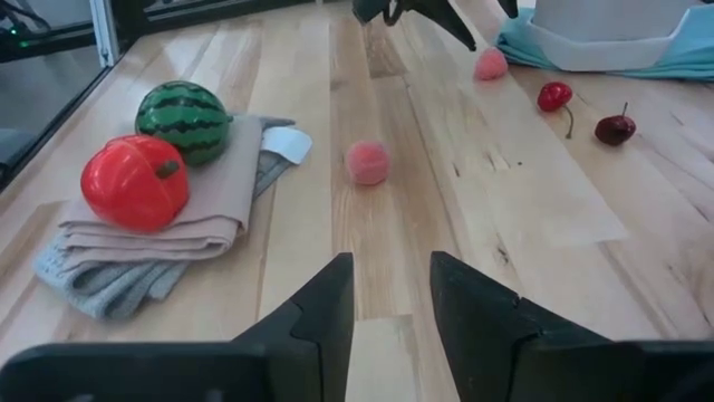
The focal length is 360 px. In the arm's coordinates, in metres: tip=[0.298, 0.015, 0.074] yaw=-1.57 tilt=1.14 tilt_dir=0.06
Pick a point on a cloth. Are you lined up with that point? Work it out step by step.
Cloth: pixel (685, 63)
Where the gripper would land if lowered straight down: (404, 375)
Gap right in the picture ≈ 0.249 m
Gap up in the picture ≈ 0.226 m
Picture right, in the arm's axes = (cos(yaw), sin(yaw)) = (cos(-1.57), sin(-1.57)) = (0.001, -1.000)
Picture up, in the arm's axes = (-sin(yaw), cos(yaw)) = (1.000, 0.001)
Move = gap right × picture right + gap up × picture up = 0.249 × (0.001, -1.000) + 0.226 × (1.000, 0.001) = (0.226, -0.249) m
Goal = tip + move = (0.298, 0.015) + (0.226, -0.249) = (0.524, -0.234) m
Distance to move = √(0.226² + (-0.249)²) = 0.336 m
Lined up (within 0.02 m)? 0.336 ≥ 0.02, so no
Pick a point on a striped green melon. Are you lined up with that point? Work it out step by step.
Striped green melon: pixel (182, 116)
Where the gripper would land if lowered straight down: (404, 375)
Gap right in the picture ≈ -0.133 m
Gap up in the picture ≈ 0.146 m
Picture right, in the arm's axes = (cos(yaw), sin(yaw)) = (cos(-1.57), sin(-1.57)) = (0.001, -1.000)
Picture up, in the arm's axes = (-sin(yaw), cos(yaw)) = (1.000, 0.001)
Move = gap right × picture right + gap up × picture up = -0.133 × (0.001, -1.000) + 0.146 × (1.000, 0.001) = (0.146, 0.133) m
Goal = tip + move = (0.298, 0.015) + (0.146, 0.133) = (0.444, 0.148) m
Distance to move = √(0.146² + 0.133²) = 0.197 m
Lined up (within 0.02 m)? 0.197 ≥ 0.02, so no
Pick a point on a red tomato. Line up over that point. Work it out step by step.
Red tomato: pixel (135, 178)
Where the gripper would land if lowered straight down: (404, 375)
Gap right in the picture ≈ -0.144 m
Gap up in the picture ≈ 0.091 m
Picture right, in the arm's axes = (cos(yaw), sin(yaw)) = (cos(-1.57), sin(-1.57)) = (0.001, -1.000)
Picture up, in the arm's axes = (-sin(yaw), cos(yaw)) = (1.000, 0.001)
Move = gap right × picture right + gap up × picture up = -0.144 × (0.001, -1.000) + 0.091 × (1.000, 0.001) = (0.091, 0.144) m
Goal = tip + move = (0.298, 0.015) + (0.091, 0.144) = (0.389, 0.159) m
Distance to move = √(0.091² + 0.144²) = 0.170 m
Lined up already (within 0.02 m)? 0.170 ≥ 0.02, so no
